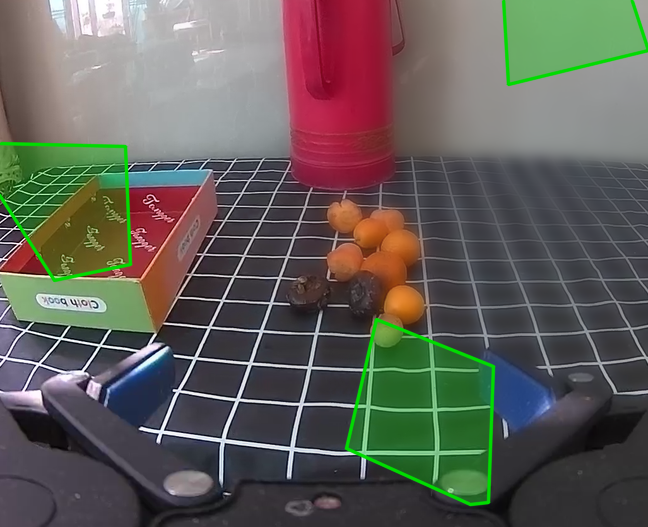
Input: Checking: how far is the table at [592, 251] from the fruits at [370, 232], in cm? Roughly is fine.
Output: I get 25 cm.
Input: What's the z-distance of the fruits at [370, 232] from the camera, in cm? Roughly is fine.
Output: Roughly 47 cm from the viewpoint.
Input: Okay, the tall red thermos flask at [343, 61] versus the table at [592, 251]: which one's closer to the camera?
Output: The table.
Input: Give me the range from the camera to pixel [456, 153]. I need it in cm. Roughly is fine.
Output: The depth is 71 cm.
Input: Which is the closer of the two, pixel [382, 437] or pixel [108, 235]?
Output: The closer one is pixel [382, 437].
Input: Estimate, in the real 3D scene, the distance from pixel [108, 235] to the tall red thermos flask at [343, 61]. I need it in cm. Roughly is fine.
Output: 35 cm or so.
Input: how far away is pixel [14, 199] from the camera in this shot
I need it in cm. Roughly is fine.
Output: I'd say 64 cm.
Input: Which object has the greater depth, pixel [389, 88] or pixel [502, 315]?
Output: pixel [389, 88]
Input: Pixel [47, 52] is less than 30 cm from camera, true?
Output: No.
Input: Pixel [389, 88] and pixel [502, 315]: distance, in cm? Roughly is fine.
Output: Around 34 cm, point to point.
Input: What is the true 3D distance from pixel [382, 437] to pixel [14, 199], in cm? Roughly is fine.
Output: It comes to 68 cm.
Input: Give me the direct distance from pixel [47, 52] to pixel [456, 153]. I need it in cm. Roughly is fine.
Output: approx 75 cm
